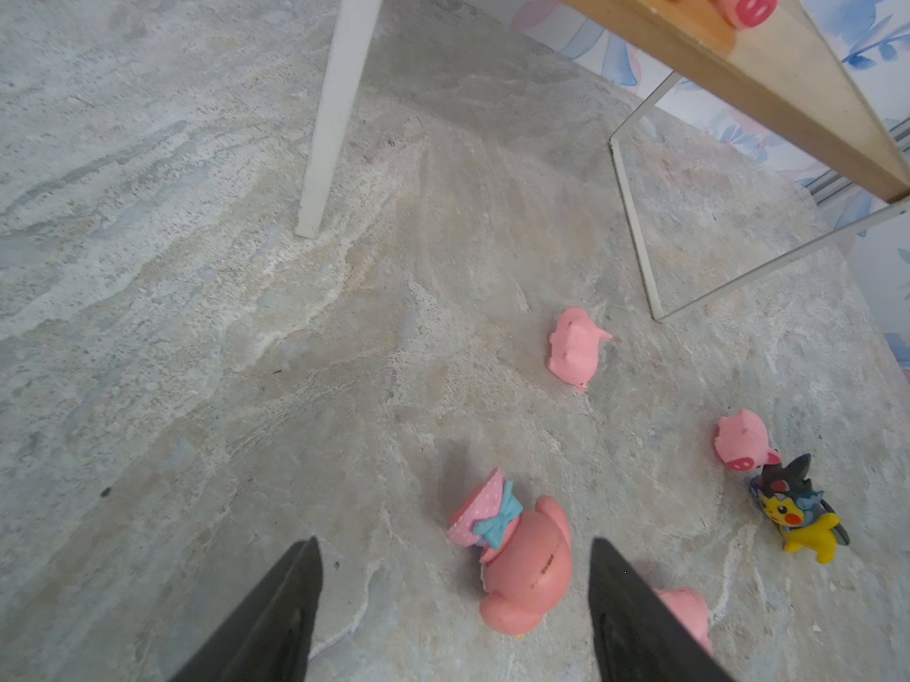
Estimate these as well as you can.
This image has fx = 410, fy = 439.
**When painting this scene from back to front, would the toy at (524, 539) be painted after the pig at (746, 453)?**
yes

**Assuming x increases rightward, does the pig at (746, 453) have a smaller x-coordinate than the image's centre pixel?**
no

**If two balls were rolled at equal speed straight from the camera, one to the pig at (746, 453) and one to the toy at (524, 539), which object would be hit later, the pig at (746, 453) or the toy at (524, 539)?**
the pig

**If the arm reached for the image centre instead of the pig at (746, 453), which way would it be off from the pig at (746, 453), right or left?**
left

